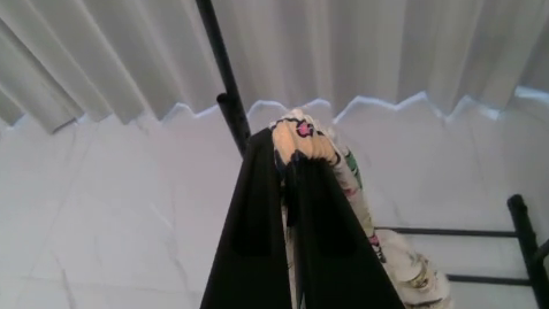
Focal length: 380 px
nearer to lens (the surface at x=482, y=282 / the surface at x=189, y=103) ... The surface at x=482, y=282.
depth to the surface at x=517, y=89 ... 1.43 m.
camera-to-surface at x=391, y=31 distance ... 1.23 m.
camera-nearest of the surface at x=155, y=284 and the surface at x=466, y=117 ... The surface at x=155, y=284.
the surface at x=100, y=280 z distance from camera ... 1.27 m.
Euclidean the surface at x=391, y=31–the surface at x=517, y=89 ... 0.57 m.
